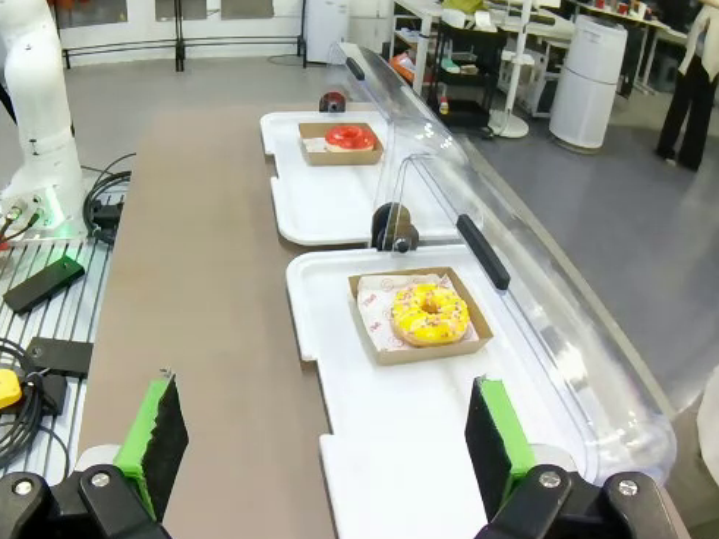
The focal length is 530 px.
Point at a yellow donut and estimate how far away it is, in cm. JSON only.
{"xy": [428, 312], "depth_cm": 61.6}
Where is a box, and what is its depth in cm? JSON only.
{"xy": [409, 355], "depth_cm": 57.4}
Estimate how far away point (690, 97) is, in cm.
291.8
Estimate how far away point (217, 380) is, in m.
0.562
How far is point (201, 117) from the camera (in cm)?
111.7
